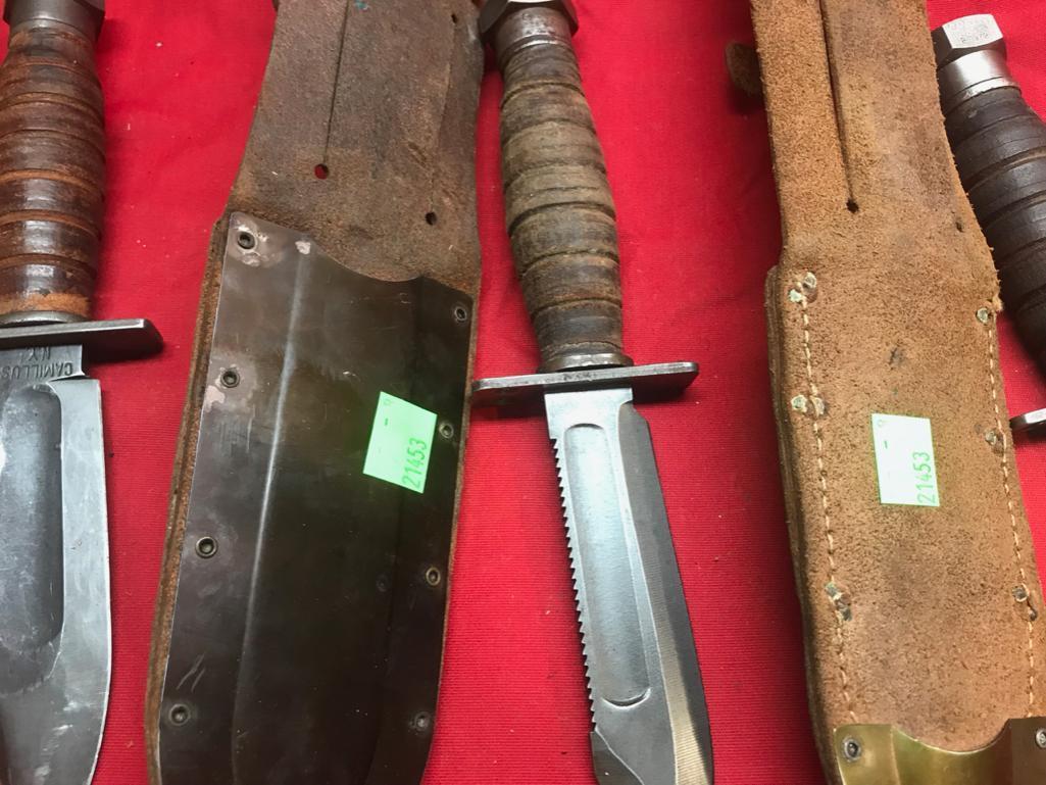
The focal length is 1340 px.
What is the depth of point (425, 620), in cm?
36.2
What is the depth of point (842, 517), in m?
0.341
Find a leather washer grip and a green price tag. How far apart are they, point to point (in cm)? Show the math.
Leather washer grip: at (558, 196), depth ≈ 39.1 cm
Green price tag: at (401, 443), depth ≈ 37.0 cm
Offset in the image plane ≈ 8.4 cm
Depth offset = 39.1 − 37.0 = 2.1 cm
Straight-line distance = √(offset in the image plane² + depth offset²) = √(8.4² + 2.1²) = 8.7 cm
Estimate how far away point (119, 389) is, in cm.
39.8
